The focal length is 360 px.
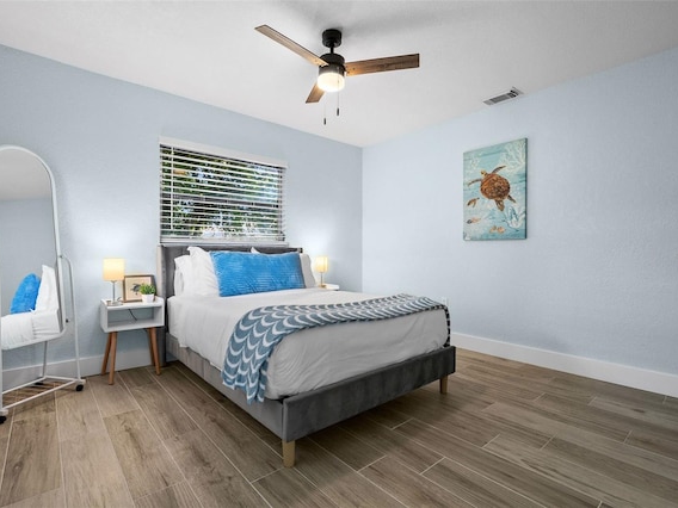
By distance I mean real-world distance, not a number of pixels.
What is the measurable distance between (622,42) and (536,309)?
89.6 inches

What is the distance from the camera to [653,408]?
253 centimetres

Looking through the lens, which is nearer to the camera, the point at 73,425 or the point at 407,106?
the point at 73,425

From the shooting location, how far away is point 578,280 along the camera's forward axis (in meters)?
3.24

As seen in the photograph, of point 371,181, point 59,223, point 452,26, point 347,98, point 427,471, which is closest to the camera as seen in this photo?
point 427,471

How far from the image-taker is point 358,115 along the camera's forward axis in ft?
13.3

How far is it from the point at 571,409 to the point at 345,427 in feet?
5.24

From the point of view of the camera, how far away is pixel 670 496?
63.4 inches

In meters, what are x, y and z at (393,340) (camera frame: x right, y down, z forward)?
(0.35, 0.56, 2.34)

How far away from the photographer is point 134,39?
2.63 metres

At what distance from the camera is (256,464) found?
1830 millimetres

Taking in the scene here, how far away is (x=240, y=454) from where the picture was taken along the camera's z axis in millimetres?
1916

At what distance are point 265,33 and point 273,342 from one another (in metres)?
1.77

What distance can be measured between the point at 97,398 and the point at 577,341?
3.97 metres

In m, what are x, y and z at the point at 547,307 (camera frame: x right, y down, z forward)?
(1.99, 0.51, 3.43)

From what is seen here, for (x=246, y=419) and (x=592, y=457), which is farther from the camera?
(x=246, y=419)

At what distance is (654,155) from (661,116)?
30cm

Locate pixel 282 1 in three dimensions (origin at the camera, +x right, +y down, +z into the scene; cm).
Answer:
(-35, -157, 223)

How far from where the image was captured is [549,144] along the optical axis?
3.43 metres

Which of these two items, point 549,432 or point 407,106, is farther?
point 407,106

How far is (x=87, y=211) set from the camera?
3.10 meters

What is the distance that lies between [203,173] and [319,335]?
8.65 feet

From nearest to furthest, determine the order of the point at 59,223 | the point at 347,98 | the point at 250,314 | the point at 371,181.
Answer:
the point at 250,314
the point at 59,223
the point at 347,98
the point at 371,181
